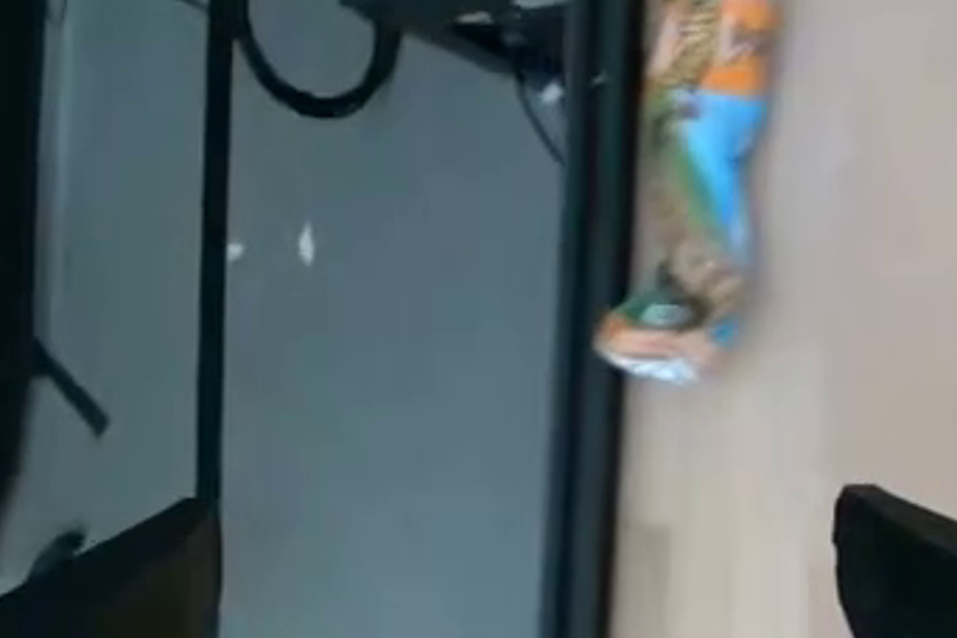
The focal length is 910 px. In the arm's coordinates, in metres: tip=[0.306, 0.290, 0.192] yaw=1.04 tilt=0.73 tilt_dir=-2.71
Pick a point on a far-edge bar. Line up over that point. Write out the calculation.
Far-edge bar: at (698, 160)
Spot straight below the gripper: (861, 448)
Error right in the picture ~ -0.037 m
Error up in the picture ~ 0.084 m
Picture right, in the arm's axes = (cos(yaw), sin(yaw)) = (cos(1.04), sin(1.04)) = (0.506, 0.862)
Picture up, in the arm's axes = (-sin(yaw), cos(yaw)) = (-0.862, 0.506)
Move = error right * picture right + error up * picture up = -0.037 * (0.506, 0.862) + 0.084 * (-0.862, 0.506) = (-0.091, 0.011) m
New position = tip + move = (0.306, 0.290) + (-0.091, 0.011) = (0.215, 0.301) m
Distance to move = sqrt((-0.091)**2 + 0.011**2) = 0.092 m
Already lined up (within 0.02 m)? 0.092 >= 0.02, so no
